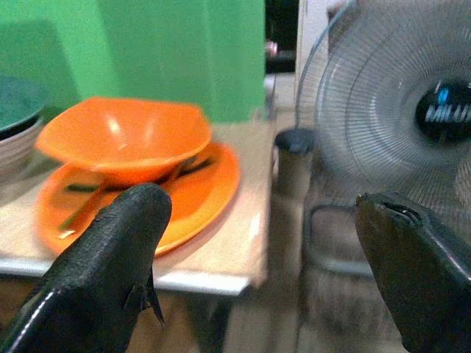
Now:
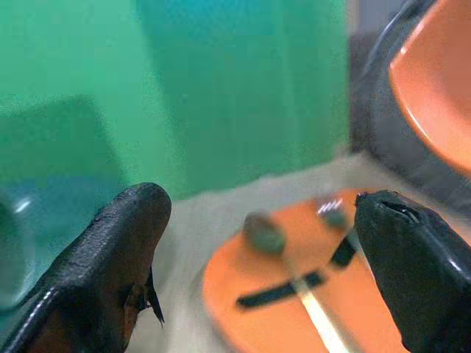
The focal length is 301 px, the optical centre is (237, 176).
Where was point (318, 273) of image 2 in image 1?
hidden
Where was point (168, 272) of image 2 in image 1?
[61, 162]
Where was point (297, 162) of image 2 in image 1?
[215, 116]
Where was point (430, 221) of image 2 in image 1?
on the gripper
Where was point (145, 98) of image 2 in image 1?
[93, 33]
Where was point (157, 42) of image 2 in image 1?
out of view
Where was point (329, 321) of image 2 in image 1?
hidden
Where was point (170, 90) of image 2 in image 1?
[112, 29]
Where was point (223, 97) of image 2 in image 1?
[154, 44]
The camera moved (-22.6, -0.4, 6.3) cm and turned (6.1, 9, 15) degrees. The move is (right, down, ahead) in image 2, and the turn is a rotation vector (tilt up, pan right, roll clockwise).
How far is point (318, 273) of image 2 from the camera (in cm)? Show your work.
Match in image 1: hidden, so can't triangulate
Estimated depth: about 25.3 cm
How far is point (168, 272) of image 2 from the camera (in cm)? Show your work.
Match in image 1: (61, 162)
Lens distortion: small
Without the rotation = (61, 162) rotated by (-6.1, -9, -15) degrees = (-4, 253)
Parallax in x = -4 - 168 = -172 px
Pixels from centre = -4 - 237 = -241 px
Depth = (focal length * move right - pixels from centre * move ahead) / parallax = (301 * (-22.6) - (-241) * 6.3) / (-172) = (-6802.6 - (-1518.3)) / (-172) = -5284.3 / (-172) = 30.7 cm
